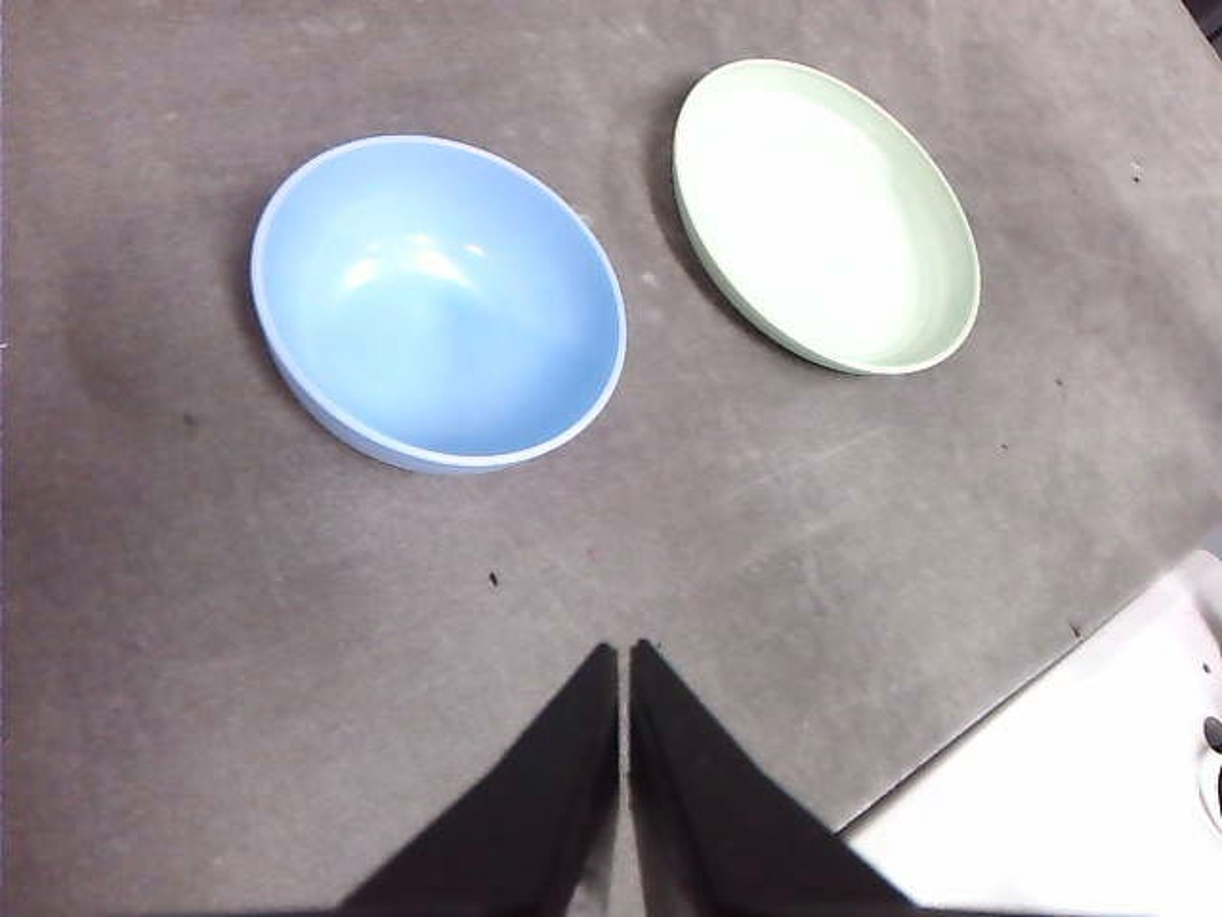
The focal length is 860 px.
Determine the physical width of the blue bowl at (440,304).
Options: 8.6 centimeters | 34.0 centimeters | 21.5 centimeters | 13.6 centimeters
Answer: 13.6 centimeters
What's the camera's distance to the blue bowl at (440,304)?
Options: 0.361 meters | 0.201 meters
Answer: 0.361 meters
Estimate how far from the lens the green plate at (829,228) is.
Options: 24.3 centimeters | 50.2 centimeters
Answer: 50.2 centimeters
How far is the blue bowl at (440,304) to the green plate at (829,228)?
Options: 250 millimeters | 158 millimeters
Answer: 250 millimeters
